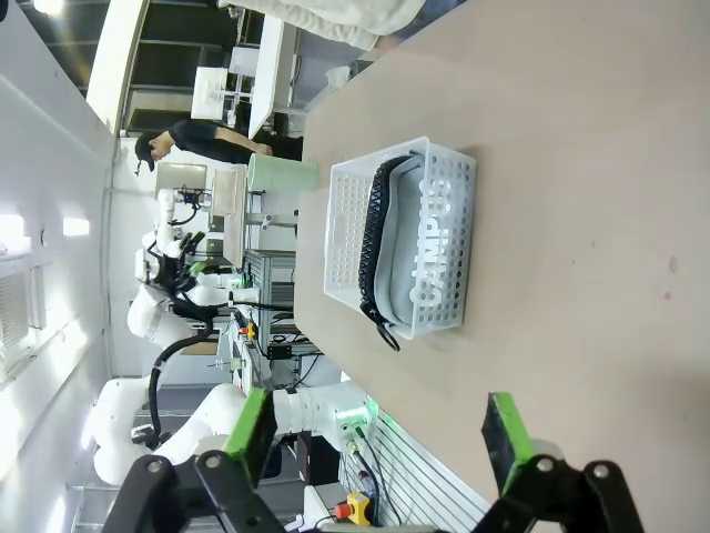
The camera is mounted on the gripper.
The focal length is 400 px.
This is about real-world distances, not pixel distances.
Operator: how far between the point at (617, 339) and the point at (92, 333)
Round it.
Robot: 516 centimetres
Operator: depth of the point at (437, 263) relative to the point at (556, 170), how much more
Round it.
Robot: 10 centimetres
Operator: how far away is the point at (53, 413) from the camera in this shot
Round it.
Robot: 277 centimetres
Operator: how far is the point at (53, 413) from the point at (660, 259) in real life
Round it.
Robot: 410 centimetres
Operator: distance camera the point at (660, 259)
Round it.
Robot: 23 centimetres
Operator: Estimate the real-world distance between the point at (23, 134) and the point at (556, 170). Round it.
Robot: 343 centimetres
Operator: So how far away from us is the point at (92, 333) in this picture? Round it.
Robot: 410 centimetres
